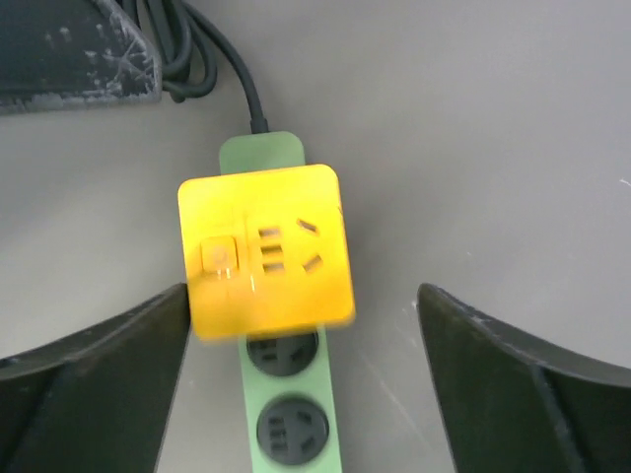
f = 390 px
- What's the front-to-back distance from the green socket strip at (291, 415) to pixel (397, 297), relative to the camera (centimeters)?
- About 3.7 cm.
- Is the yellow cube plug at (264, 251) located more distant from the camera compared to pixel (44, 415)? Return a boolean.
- true
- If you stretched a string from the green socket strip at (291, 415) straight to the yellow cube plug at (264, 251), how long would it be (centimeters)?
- 10.1 cm
